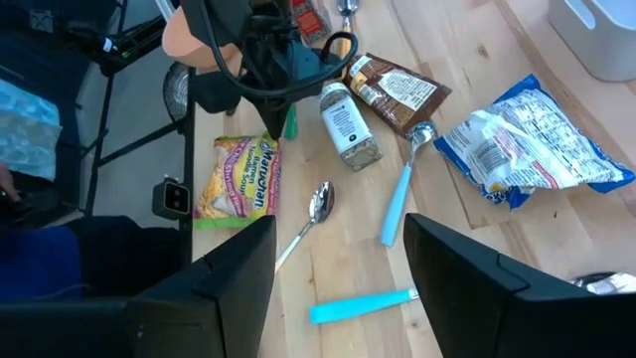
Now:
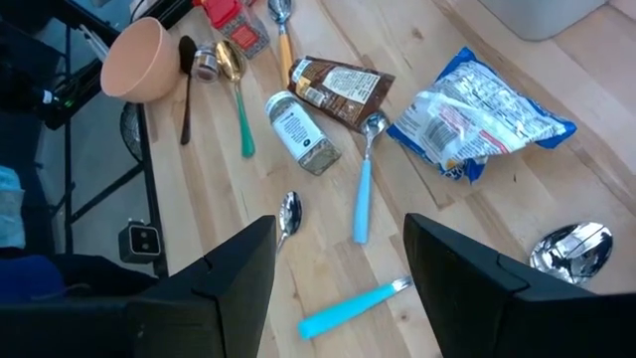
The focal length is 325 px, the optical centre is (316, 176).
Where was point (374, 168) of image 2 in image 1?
[413, 176]
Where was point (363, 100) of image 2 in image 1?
[415, 107]
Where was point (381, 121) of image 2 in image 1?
[428, 131]
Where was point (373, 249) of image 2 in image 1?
[396, 253]
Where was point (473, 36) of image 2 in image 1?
[542, 65]
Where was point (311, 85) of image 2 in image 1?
[367, 82]
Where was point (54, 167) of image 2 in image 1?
[92, 111]
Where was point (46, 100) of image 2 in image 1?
[106, 48]
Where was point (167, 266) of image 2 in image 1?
[192, 226]
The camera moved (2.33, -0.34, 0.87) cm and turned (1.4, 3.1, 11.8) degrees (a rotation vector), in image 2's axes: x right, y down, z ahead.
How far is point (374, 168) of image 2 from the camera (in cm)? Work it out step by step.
In image 1: (413, 176)
Lens distortion: small
Corrected for the turn = (413, 176) rotated by (-1.4, -3.1, -11.8) degrees = (393, 166)
Shift in x = 393 − 374 = 19 px
Pixels from centre = 393 − 316 = 77 px
Depth = (focal length × move right − pixels from centre × move ahead) / shift = (325 × 2.33 − 77 × 0.87) / 19 = (757.25 − 66.99) / 19 = 690.26 / 19 = 36.3 cm
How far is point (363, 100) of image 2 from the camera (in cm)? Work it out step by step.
In image 1: (415, 107)
Lens distortion: small
Corrected for the turn = (415, 107) rotated by (-1.4, -3.1, -11.8) degrees = (381, 99)
Shift in x = 381 − 363 = 18 px
Pixels from centre = 381 − 316 = 65 px
Depth = (focal length × move right − pixels from centre × move ahead) / shift = (325 × 2.33 − 65 × 0.87) / 18 = (757.25 − 56.55) / 18 = 700.7 / 18 = 38.9 cm
